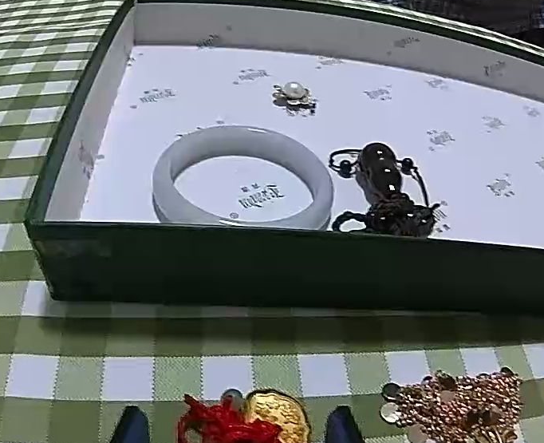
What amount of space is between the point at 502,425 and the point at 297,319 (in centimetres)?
7.5

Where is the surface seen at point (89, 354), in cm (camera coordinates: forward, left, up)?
(13.3, 5.3, -3.8)

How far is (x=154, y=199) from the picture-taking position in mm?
176

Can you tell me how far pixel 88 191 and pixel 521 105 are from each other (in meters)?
0.292

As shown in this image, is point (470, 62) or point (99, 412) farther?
point (470, 62)

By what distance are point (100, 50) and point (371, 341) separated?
0.171 m

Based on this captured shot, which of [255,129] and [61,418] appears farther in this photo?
[255,129]

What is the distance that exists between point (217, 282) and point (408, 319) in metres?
0.067

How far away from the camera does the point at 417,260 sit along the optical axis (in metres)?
0.141

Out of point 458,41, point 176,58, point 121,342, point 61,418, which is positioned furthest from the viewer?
point 458,41

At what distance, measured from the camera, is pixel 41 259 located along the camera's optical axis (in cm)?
13.0

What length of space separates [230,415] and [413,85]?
246mm

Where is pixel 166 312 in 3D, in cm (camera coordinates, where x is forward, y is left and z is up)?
(14.8, 3.3, -2.8)

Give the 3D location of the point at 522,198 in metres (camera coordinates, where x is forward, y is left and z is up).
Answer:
(0.228, -0.127, 0.016)

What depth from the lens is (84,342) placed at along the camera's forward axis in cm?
13.6

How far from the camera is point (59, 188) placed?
149mm

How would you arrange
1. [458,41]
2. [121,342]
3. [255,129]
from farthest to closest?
[458,41]
[255,129]
[121,342]

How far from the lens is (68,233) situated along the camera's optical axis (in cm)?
12.4

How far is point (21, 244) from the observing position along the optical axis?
0.160 meters

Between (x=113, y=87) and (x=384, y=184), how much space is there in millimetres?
140

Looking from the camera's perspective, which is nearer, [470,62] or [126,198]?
[126,198]

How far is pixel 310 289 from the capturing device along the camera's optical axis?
5.89 inches

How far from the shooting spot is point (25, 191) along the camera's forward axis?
0.181 metres
